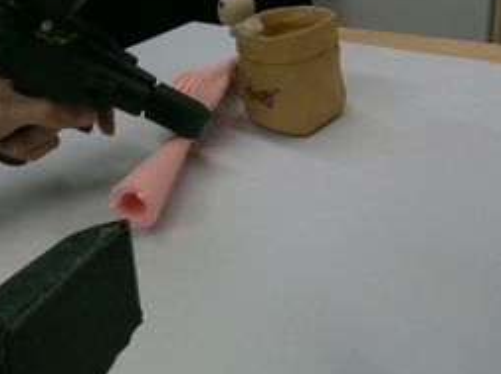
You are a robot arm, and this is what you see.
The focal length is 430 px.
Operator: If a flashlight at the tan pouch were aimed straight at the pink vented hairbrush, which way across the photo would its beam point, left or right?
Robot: Left.
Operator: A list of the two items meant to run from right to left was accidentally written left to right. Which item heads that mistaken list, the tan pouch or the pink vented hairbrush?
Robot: The pink vented hairbrush.
